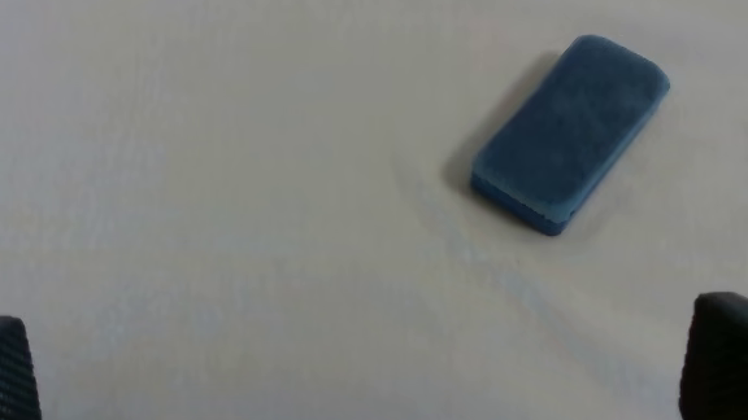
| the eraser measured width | 5.4cm |
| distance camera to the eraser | 39.0cm |
